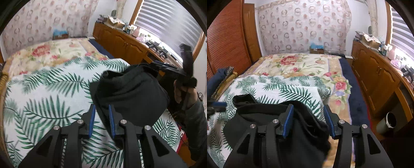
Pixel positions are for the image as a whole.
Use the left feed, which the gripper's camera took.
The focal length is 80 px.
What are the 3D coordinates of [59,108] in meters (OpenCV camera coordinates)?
(-0.093, 0.051, 0.149)

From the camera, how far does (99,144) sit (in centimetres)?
12.5

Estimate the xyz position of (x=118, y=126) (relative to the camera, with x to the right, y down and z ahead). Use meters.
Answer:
(0.017, 0.043, 0.074)

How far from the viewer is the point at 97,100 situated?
183mm

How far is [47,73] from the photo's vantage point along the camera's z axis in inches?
7.72

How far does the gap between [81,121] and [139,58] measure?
1283 millimetres

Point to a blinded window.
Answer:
(165, 20)

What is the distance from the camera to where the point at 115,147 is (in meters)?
0.124

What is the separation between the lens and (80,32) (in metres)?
1.581

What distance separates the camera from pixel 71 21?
47.81 inches

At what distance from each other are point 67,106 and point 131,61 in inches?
51.69

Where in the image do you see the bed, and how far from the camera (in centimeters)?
(38, 93), 15.2 centimeters

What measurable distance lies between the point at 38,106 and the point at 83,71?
16.6cm

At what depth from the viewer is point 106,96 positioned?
0.605 ft

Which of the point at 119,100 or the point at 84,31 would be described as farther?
the point at 84,31

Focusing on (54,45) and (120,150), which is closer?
(120,150)

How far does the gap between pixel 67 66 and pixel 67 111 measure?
148mm

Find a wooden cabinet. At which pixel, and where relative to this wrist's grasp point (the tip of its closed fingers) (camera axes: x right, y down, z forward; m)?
(120, 42), offset (0.326, -0.824, 1.155)

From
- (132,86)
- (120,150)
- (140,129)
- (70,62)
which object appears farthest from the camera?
(70,62)

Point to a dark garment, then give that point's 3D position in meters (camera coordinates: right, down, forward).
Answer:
[129, 93], at (0.065, 0.018, 0.185)

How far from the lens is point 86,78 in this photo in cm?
22.6

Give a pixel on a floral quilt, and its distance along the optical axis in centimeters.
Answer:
[42,51], 67.6 centimeters
